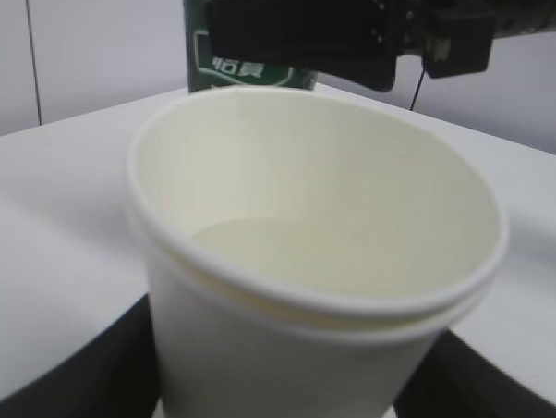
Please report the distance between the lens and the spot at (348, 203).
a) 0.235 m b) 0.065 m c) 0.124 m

c

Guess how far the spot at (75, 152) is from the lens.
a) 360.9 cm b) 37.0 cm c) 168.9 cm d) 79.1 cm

b

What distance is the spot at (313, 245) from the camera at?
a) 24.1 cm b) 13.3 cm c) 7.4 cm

b

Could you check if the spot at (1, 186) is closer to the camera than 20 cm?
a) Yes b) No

b

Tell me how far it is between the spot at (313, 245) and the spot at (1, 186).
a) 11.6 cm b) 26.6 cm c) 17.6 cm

b

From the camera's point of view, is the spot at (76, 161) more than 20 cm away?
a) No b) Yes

b

